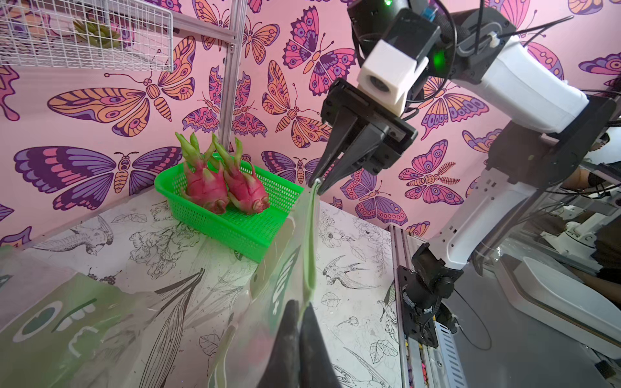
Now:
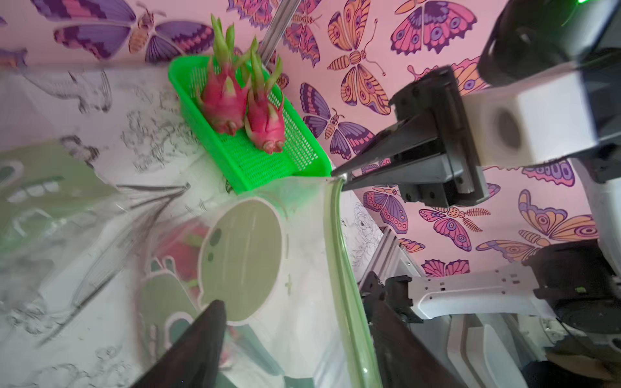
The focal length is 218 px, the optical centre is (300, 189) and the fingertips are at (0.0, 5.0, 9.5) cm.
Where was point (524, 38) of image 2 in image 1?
[367, 40]
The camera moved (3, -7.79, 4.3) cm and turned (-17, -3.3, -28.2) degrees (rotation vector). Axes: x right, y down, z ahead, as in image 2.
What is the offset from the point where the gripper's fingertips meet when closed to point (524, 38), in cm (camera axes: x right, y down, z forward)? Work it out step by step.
Same point in image 1: (367, 40)
Lens distortion: small, but non-square pixels can throw off triangulation
Depth ≈ 16.0 cm
Right of the camera ≈ 16.6 cm
Down from the camera ≈ -10.4 cm
From the fingertips = (right, down, depth) − fingertips = (16.6, -10.4, 16.0) − (0.0, 5.0, 9.5) = (16.6, -15.4, 6.5) cm
If I closed now, would that point be between the fingertips? no
